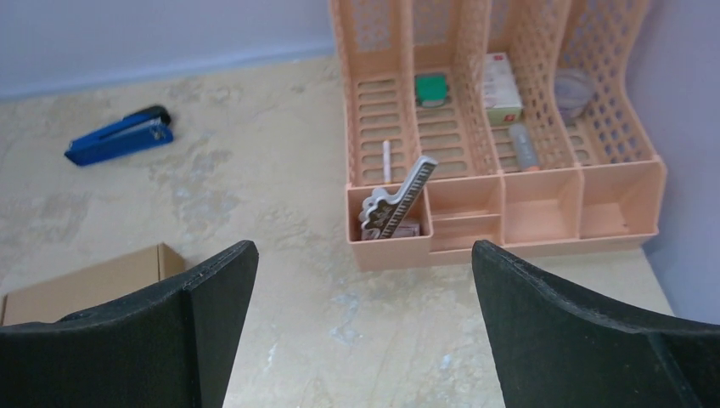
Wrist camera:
Looking at this frame, how far are the fingertips from the plain brown cardboard paper box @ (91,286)?
402 mm in a straight line.
